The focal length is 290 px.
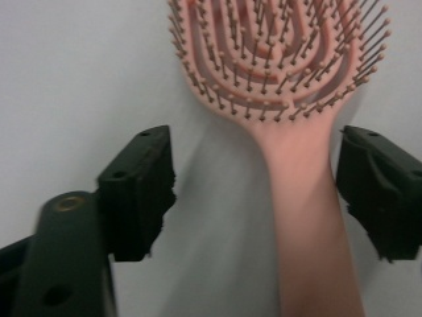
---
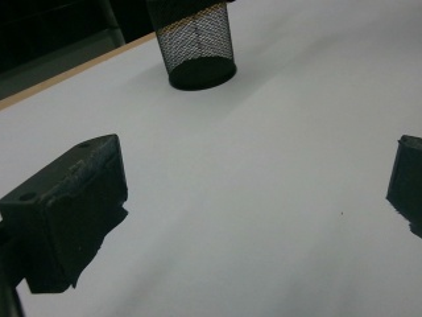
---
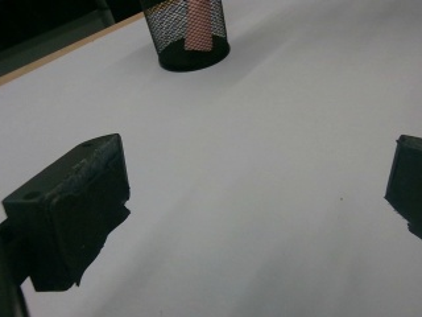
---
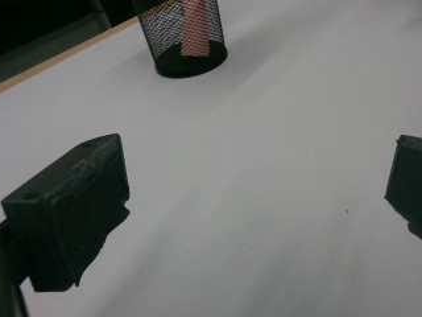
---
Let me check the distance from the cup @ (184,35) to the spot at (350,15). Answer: 217 mm
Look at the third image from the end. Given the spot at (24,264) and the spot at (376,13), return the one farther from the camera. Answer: The spot at (376,13) lies farther out.
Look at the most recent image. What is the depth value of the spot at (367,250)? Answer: Around 133 mm.
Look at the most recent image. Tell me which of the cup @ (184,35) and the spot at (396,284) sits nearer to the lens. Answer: It looks like the spot at (396,284) is nearer.
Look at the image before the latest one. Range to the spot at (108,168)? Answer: Somewhere near 88 mm.
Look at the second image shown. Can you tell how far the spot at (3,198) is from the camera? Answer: Depth: 65 mm.
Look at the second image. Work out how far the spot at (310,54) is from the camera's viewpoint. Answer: I'd estimate 348 mm.
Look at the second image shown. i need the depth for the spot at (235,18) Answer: The spot at (235,18) sits about 531 mm away.
